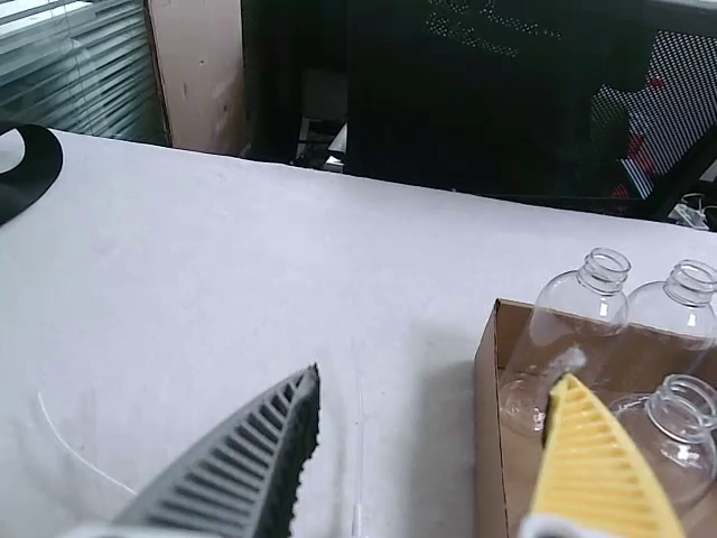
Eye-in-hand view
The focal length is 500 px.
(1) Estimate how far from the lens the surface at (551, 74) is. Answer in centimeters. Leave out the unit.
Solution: 61.5
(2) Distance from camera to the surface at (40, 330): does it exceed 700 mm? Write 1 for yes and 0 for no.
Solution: 0
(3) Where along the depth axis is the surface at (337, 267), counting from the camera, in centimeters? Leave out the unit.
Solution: 45.4
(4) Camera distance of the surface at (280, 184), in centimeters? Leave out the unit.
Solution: 55.9
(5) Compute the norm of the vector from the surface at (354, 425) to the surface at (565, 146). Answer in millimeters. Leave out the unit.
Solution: 525
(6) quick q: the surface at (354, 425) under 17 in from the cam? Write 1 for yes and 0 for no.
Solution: 1
